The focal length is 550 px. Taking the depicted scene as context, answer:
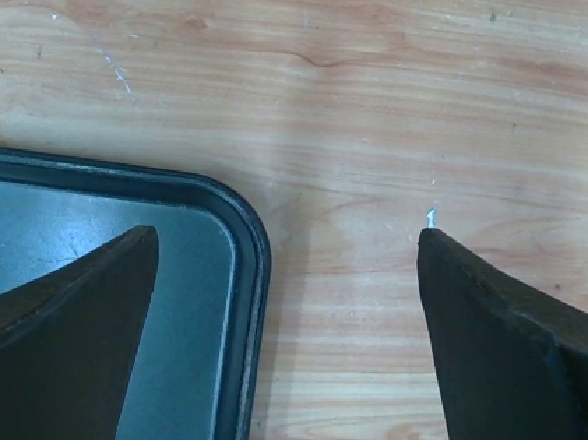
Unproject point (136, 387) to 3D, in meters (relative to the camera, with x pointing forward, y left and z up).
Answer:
(0.254, 0.071, -0.075)

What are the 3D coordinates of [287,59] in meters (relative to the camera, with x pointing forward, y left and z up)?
(0.248, 0.003, 0.075)

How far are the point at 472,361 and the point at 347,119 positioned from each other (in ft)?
0.546

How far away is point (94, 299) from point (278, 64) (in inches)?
6.58

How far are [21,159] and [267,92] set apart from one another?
108mm

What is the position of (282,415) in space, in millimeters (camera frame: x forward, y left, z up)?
(261, 5, -90)

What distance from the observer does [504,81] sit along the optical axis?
255mm

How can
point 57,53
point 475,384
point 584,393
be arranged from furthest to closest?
point 57,53, point 475,384, point 584,393

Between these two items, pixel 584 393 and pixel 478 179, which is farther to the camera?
pixel 478 179

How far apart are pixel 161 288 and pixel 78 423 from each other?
0.148 metres

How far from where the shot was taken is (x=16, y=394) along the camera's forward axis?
8.3 cm

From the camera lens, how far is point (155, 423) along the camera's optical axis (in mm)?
256

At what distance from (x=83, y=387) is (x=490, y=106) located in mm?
219

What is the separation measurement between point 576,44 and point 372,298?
0.160 metres

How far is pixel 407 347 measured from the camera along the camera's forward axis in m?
0.262

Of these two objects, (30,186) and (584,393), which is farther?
(30,186)

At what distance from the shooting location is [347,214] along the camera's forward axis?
0.255 meters

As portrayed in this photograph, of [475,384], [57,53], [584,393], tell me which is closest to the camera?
[584,393]

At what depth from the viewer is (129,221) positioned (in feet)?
0.814

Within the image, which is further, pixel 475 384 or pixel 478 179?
pixel 478 179

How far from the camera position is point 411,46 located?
0.251m

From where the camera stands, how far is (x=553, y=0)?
0.253m

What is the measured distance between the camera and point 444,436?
267mm
